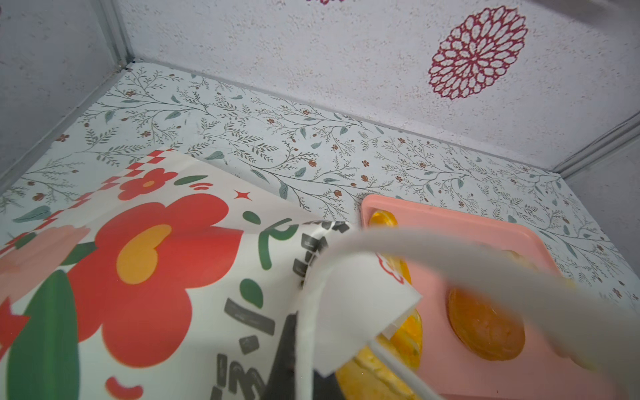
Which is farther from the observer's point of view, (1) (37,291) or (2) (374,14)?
(2) (374,14)

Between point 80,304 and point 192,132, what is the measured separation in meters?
0.33

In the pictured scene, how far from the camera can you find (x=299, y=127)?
0.48 meters

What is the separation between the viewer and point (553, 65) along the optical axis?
0.47 m

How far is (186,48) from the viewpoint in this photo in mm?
496

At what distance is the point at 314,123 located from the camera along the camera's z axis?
0.50 meters

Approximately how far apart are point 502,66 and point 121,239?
711mm

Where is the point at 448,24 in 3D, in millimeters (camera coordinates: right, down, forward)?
(285, -314, 434)

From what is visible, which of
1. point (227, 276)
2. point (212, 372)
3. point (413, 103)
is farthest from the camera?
point (413, 103)

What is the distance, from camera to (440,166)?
1.701ft

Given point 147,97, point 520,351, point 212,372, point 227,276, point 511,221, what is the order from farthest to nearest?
point 511,221, point 147,97, point 520,351, point 227,276, point 212,372

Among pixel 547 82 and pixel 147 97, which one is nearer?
pixel 147 97

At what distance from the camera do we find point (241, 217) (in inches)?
7.25

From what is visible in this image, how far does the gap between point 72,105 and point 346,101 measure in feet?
1.84

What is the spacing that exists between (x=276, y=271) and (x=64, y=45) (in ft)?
1.82

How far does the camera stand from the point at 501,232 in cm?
43.8

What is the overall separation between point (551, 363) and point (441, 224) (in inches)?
8.62

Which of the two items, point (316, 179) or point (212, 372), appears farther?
point (316, 179)

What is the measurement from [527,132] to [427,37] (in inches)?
15.57

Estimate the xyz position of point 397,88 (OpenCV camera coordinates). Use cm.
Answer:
(22.9, -24.4, 53.2)

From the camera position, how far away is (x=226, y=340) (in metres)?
0.12

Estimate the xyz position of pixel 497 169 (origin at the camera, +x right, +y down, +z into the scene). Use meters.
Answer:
(0.501, -0.068, 0.569)

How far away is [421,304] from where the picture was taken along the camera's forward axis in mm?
318
